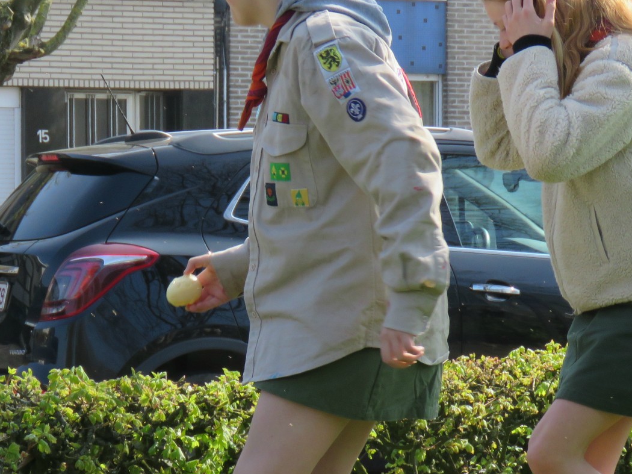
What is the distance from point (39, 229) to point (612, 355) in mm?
5986

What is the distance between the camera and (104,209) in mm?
11419

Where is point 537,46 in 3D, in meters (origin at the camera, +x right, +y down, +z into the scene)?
(0.50, -0.43, 6.01)

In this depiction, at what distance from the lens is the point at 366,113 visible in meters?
5.32

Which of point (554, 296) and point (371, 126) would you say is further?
point (554, 296)

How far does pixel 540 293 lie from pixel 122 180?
6.37 feet

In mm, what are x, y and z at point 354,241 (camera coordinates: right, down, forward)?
(80, 10, 5532)

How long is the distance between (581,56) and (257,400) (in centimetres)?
109

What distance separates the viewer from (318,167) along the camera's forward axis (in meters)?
5.58

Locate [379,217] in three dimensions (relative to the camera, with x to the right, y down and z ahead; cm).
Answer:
(13, -4, 527)

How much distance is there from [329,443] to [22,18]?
15.3 m

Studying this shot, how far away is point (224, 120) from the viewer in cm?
3782

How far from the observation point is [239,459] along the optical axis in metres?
5.68

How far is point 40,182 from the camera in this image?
12.2 metres

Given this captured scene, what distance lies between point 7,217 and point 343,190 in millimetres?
6883

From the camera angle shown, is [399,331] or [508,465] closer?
[399,331]

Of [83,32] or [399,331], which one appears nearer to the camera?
[399,331]

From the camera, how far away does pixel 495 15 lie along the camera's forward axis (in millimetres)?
6344

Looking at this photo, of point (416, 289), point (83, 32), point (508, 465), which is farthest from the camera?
point (83, 32)

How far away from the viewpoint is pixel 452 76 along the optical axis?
1571 inches

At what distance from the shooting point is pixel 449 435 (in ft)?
23.7

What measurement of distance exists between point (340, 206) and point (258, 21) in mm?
626

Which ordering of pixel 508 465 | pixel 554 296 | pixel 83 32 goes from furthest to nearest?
pixel 83 32
pixel 554 296
pixel 508 465
